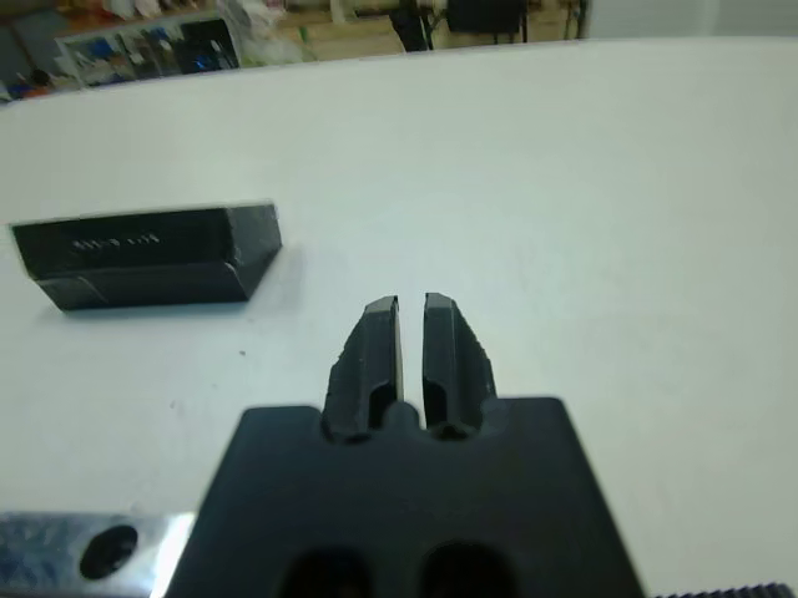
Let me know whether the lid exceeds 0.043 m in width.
Yes.
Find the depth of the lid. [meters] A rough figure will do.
0.20
